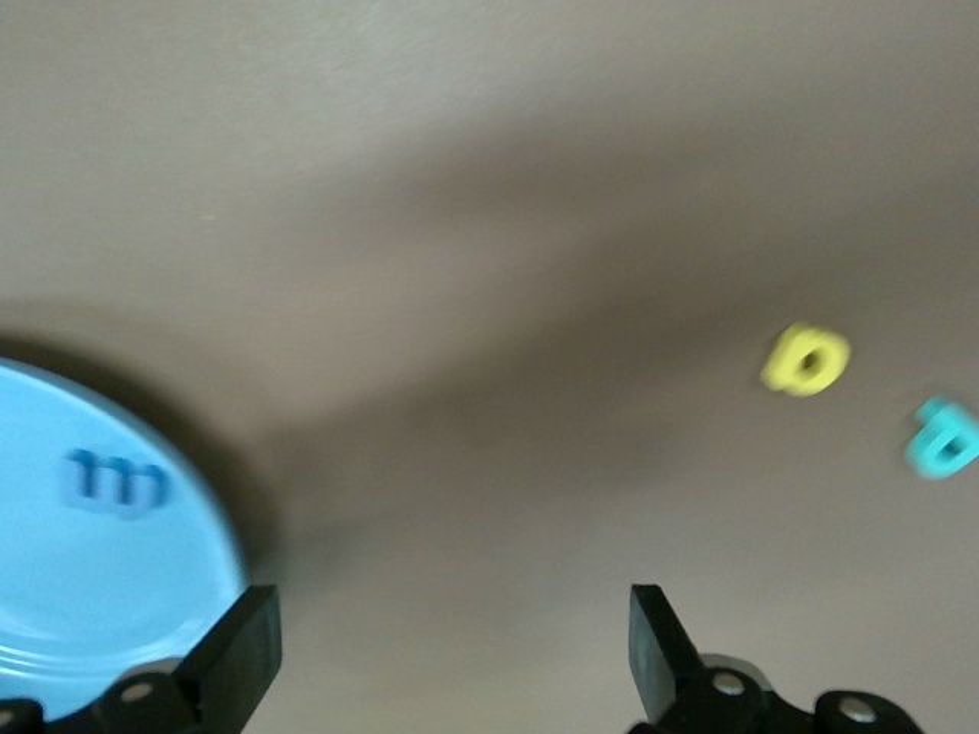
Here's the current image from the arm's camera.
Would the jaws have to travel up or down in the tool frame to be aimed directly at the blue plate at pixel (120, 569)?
It's down.
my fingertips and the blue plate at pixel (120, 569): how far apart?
18.9 centimeters in a straight line.
